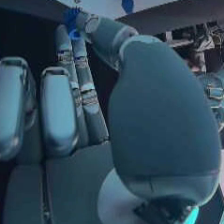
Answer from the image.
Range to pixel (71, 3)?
About 15 centimeters from the camera.
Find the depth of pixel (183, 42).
Close to 121 centimeters.
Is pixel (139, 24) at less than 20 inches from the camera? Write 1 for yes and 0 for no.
1
